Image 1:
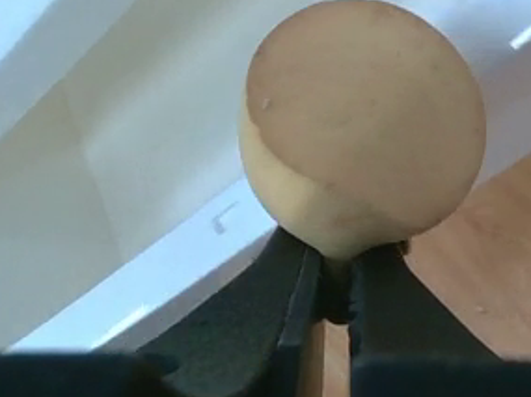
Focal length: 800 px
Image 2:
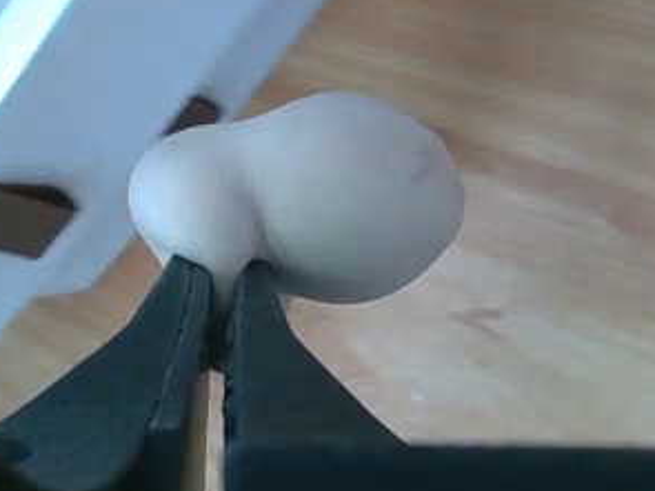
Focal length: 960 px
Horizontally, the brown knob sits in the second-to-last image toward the right.
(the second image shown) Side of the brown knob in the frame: left.
